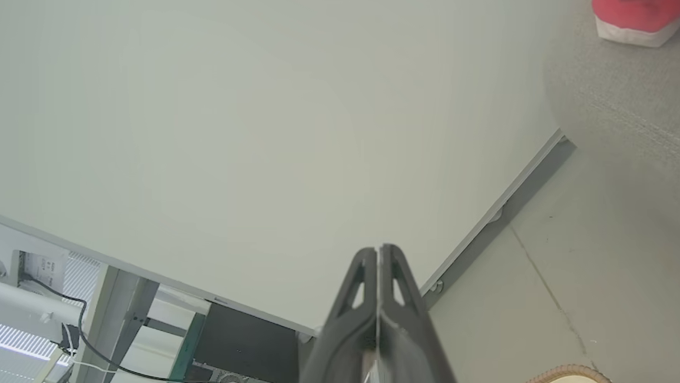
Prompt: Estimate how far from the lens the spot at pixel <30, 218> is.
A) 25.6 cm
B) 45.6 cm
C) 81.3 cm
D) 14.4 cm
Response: C) 81.3 cm

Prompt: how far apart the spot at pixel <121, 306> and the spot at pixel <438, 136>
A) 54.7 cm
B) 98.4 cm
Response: B) 98.4 cm

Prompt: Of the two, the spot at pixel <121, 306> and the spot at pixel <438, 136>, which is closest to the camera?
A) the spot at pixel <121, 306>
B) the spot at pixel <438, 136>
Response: B) the spot at pixel <438, 136>

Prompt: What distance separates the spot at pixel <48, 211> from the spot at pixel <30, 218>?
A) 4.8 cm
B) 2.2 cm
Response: A) 4.8 cm

